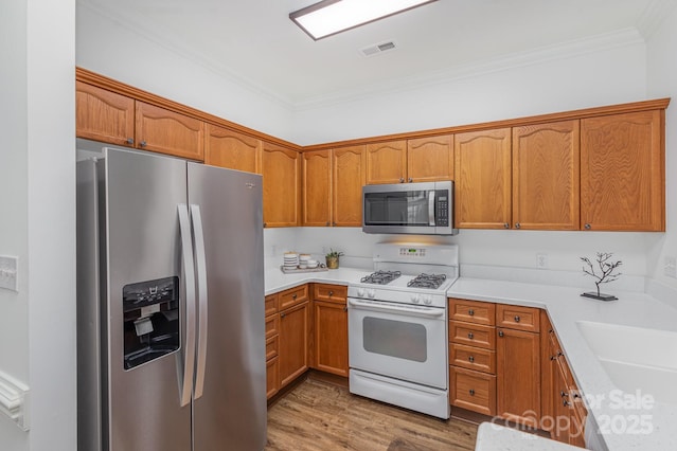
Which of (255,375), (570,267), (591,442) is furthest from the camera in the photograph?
(570,267)

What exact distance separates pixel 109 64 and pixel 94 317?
5.48 ft

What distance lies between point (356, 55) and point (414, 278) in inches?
75.4

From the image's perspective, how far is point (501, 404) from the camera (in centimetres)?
220

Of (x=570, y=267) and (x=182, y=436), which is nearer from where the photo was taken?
(x=182, y=436)

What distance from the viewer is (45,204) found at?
4.05 feet

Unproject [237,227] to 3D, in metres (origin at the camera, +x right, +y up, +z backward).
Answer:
(-0.55, -0.01, -1.78)

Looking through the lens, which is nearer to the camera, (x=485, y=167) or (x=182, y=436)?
(x=182, y=436)

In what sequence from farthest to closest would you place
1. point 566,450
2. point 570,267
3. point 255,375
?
point 570,267
point 255,375
point 566,450

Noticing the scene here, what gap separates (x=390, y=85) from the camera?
10.4 ft

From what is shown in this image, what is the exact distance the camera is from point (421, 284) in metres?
2.49

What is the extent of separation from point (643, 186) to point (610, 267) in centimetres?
62

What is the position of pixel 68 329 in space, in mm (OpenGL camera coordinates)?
(-1075, -415, -1299)

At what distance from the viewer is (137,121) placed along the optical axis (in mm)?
1869

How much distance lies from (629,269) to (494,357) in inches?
46.7

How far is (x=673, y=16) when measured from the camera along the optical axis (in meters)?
1.93

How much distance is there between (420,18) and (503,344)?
2255mm

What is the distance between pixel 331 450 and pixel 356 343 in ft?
2.49

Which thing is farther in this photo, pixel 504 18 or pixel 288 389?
pixel 288 389

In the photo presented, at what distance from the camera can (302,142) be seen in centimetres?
372

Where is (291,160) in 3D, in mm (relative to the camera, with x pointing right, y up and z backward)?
(-459, 643, -3221)

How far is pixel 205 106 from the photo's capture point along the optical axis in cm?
273

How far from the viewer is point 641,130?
2085 mm
